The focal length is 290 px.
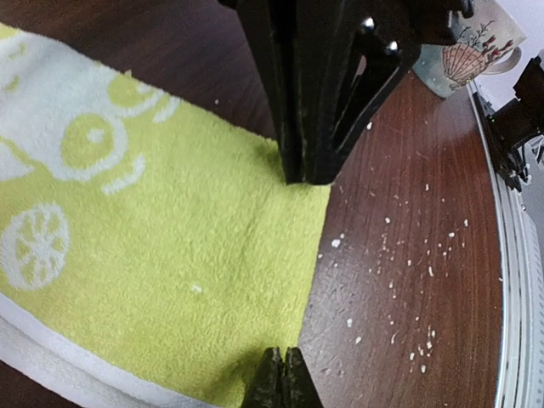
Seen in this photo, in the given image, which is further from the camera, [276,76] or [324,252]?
[324,252]

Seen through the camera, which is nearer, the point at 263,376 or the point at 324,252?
the point at 263,376

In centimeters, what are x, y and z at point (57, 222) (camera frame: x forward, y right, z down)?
(8.1, -7.9, 0.3)

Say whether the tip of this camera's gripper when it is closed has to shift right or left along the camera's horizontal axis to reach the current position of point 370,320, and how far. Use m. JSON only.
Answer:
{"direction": "right", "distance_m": 0.044}

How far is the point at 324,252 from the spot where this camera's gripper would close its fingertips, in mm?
58

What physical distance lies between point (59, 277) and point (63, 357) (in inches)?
1.04

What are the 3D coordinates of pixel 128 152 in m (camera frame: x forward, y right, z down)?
(0.103, -0.061, -0.024)

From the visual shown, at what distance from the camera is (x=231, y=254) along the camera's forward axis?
0.10m

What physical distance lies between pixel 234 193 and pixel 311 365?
0.08 metres

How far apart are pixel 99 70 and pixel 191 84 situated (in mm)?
54

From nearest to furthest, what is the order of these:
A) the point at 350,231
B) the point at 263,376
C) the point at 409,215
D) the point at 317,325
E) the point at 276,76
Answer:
the point at 263,376 < the point at 276,76 < the point at 317,325 < the point at 350,231 < the point at 409,215

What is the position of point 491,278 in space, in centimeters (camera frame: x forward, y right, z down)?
(19.6, 18.4, 5.7)

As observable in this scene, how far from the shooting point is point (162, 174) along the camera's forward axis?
4.16 inches

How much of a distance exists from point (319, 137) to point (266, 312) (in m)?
0.07

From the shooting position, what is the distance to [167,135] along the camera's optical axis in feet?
0.37

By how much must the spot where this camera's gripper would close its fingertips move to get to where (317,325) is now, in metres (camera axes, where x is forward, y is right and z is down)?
(0.026, 0.016, -0.003)

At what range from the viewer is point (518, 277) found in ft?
0.73

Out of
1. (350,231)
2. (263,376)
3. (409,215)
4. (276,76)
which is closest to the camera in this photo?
(263,376)

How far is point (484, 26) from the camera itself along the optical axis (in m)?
0.20

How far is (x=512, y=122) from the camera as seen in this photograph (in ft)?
0.98

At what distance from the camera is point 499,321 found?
180 millimetres

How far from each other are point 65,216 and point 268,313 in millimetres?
83

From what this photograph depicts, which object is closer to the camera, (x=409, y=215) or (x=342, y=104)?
(x=342, y=104)

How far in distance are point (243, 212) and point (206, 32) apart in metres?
0.14

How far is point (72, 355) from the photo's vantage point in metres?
0.07

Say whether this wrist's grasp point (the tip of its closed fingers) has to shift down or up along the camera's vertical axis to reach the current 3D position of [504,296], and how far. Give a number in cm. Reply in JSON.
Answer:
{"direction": "down", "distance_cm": 2.3}

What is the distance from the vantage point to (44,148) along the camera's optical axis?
8.7cm
